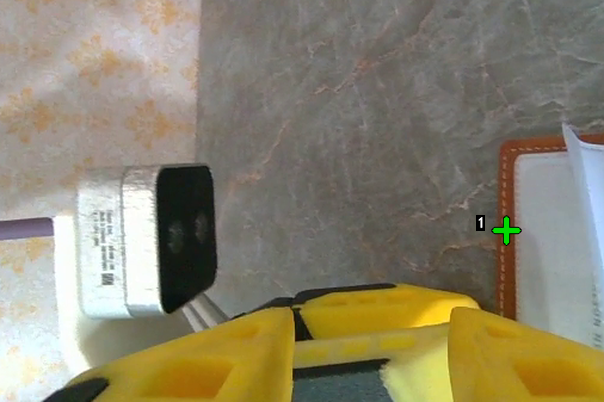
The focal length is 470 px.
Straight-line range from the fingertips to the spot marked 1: 7.0 cm.
